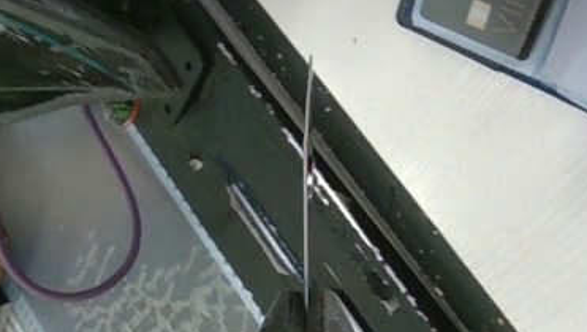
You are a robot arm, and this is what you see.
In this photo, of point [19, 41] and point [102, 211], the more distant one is point [102, 211].
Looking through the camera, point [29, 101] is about 6.5 in away.
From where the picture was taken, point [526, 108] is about 11.7 in away.
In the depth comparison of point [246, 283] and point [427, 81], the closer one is point [427, 81].
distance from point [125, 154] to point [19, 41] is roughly 15.2 in
